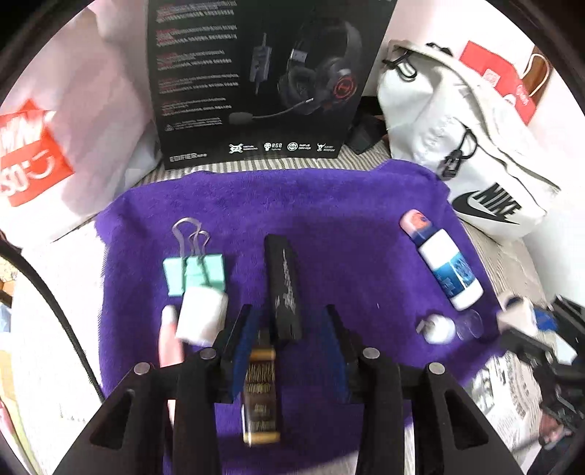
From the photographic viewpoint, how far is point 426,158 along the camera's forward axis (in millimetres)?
211

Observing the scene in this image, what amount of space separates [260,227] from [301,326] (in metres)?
0.088

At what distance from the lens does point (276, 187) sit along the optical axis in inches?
7.14

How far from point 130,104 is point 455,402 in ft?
0.885

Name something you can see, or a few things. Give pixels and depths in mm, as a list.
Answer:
- small white roll (201, 316): 119 mm
- pink stick (168, 340): 120 mm

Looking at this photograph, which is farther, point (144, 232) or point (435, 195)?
point (435, 195)

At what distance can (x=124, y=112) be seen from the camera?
12.1 centimetres

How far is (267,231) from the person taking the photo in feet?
0.607

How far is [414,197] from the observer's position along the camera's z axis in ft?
0.728

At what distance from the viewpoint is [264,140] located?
0.707 feet

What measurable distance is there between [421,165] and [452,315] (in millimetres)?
175

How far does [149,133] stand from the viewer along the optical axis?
17.1 cm

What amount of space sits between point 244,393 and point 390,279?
14.8 centimetres

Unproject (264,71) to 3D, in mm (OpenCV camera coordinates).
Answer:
(-21, -158, 147)

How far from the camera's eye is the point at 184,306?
12.3 cm

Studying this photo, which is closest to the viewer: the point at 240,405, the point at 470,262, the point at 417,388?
the point at 417,388

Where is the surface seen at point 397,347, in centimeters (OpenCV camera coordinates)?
(8.6, 7.4, 15.3)

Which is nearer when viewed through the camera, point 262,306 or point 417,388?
point 417,388
